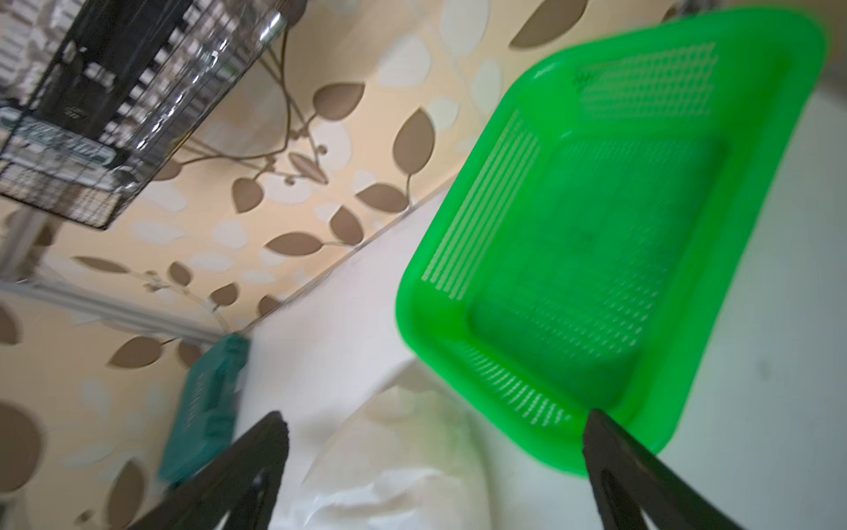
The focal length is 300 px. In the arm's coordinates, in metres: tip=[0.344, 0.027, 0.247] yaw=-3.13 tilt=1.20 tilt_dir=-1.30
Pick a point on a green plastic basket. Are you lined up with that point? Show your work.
Green plastic basket: at (595, 229)
Where the gripper would land if lowered straight down: (559, 468)
Error right in the image ≈ 0.075 m
Error up in the image ≈ 0.211 m
Image right, in the arm's axes = (cos(yaw), sin(yaw)) = (cos(-3.13), sin(-3.13)) = (-1.000, -0.012)
Image up, in the arm's axes = (-sin(yaw), cos(yaw)) = (0.012, -1.000)
Move = error right × image right + error up × image up = 0.075 × (-1.000, -0.012) + 0.211 × (0.012, -1.000) = (-0.072, -0.212) m
Goal = tip + move = (0.344, 0.027) + (-0.072, -0.212) = (0.272, -0.185) m
Length of the move = √((-0.072)² + (-0.212)²) = 0.224 m
Lined up (within 0.02 m)? 0.224 ≥ 0.02, so no
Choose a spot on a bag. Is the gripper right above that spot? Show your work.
Bag: at (398, 459)
Where the gripper would land if lowered straight down: (559, 468)
Error right in the image ≈ -0.149 m
Error up in the image ≈ 0.013 m
Image right, in the arm's axes = (cos(yaw), sin(yaw)) = (cos(-3.13), sin(-3.13)) = (-1.000, -0.012)
Image up, in the arm's axes = (-sin(yaw), cos(yaw)) = (0.012, -1.000)
Move = error right × image right + error up × image up = -0.149 × (-1.000, -0.012) + 0.013 × (0.012, -1.000) = (0.149, -0.011) m
Goal = tip + move = (0.344, 0.027) + (0.149, -0.011) = (0.493, 0.016) m
Length of the move = √(0.149² + (-0.011)²) = 0.149 m
Lined up (within 0.02 m)? 0.149 ≥ 0.02, so no
